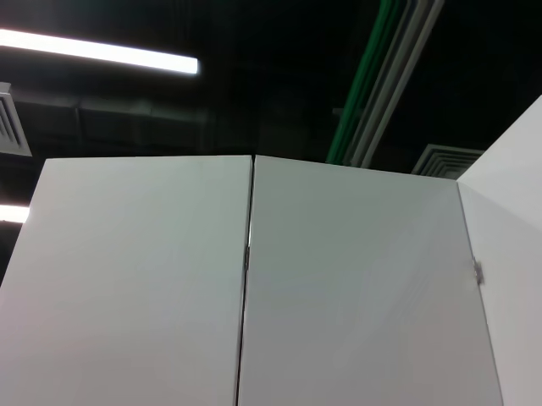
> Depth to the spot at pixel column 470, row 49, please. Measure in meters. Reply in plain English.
The depth of the spot at pixel column 470, row 49 is 2.791 m.
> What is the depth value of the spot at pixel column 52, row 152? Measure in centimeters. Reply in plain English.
In camera coordinates, the spot at pixel column 52, row 152 has a depth of 343.0 cm.
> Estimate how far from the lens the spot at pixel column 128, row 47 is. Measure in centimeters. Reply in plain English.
The spot at pixel column 128, row 47 appears at a camera distance of 284.3 cm.
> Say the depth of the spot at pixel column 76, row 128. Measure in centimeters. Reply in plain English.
The spot at pixel column 76, row 128 lies at roughly 327.5 cm from the camera.
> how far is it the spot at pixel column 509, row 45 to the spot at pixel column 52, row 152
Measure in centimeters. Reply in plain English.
The distance of the spot at pixel column 509, row 45 from the spot at pixel column 52, row 152 is about 285.3 cm.
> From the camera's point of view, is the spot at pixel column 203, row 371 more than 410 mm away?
yes
